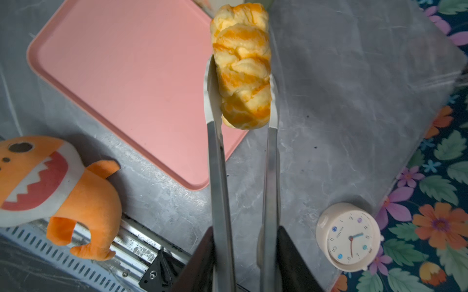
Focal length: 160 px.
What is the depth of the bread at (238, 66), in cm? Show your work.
True size ≈ 5.0 cm
Endpoints: (216, 68), (270, 64)
Size in pixels = √((270 - 216)² + (68 - 64)²) = 54 px
Depth = focal length × true size / size in pixels = 160 × 5.0 / 54 = 14.8 cm
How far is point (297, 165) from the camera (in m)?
0.357
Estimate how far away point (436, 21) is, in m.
0.388
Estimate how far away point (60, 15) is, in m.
0.288
